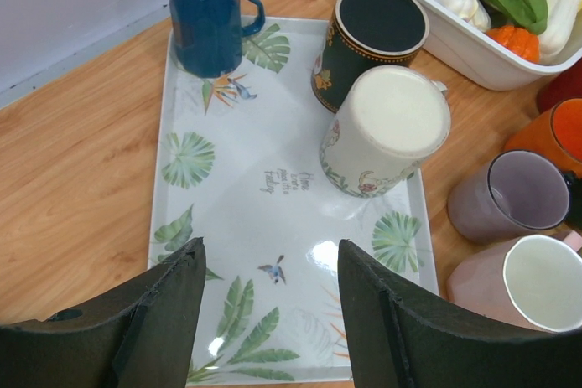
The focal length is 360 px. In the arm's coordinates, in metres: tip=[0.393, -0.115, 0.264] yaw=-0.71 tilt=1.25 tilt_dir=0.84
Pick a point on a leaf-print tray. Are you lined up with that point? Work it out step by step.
Leaf-print tray: pixel (246, 194)
Going straight down, the gripper lands at: (257, 303)
Error right in the picture ~ -0.016 m
Error up in the picture ~ 0.121 m
Picture right, in the arm's axes = (cos(yaw), sin(yaw)) = (cos(-0.71), sin(-0.71)) = (0.758, -0.652)
Picture up, in the arm's axes = (-sin(yaw), cos(yaw)) = (0.652, 0.758)
Move = error right * picture right + error up * picture up = -0.016 * (0.758, -0.652) + 0.121 * (0.652, 0.758) = (0.067, 0.102) m
Target = tip + move = (0.393, -0.115) + (0.067, 0.102) = (0.460, -0.013) m
Length of the move = sqrt(0.067**2 + 0.102**2) = 0.122 m
Lined up (within 0.02 m)? 0.122 >= 0.02, so no
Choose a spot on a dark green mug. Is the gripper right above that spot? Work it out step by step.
Dark green mug: pixel (377, 28)
Going straight down, the gripper lands at: (257, 303)
Error right in the picture ~ 0.115 m
Error up in the picture ~ 0.262 m
Picture right, in the arm's axes = (cos(yaw), sin(yaw)) = (cos(-0.71), sin(-0.71)) = (0.758, -0.652)
Picture up, in the arm's axes = (-sin(yaw), cos(yaw)) = (0.652, 0.758)
Move = error right * picture right + error up * picture up = 0.115 * (0.758, -0.652) + 0.262 * (0.652, 0.758) = (0.258, 0.124) m
Target = tip + move = (0.393, -0.115) + (0.258, 0.124) = (0.651, 0.009) m
Length of the move = sqrt(0.258**2 + 0.124**2) = 0.286 m
Lined up (within 0.02 m)? 0.286 >= 0.02, so no
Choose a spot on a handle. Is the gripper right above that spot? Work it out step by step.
Handle: pixel (251, 29)
Going straight down, the gripper lands at: (257, 303)
Error right in the picture ~ -0.016 m
Error up in the picture ~ 0.346 m
Picture right, in the arm's axes = (cos(yaw), sin(yaw)) = (cos(-0.71), sin(-0.71)) = (0.758, -0.652)
Picture up, in the arm's axes = (-sin(yaw), cos(yaw)) = (0.652, 0.758)
Move = error right * picture right + error up * picture up = -0.016 * (0.758, -0.652) + 0.346 * (0.652, 0.758) = (0.213, 0.273) m
Target = tip + move = (0.393, -0.115) + (0.213, 0.273) = (0.606, 0.158) m
Length of the move = sqrt(0.213**2 + 0.273**2) = 0.346 m
Lined up (within 0.02 m)? 0.346 >= 0.02, so no
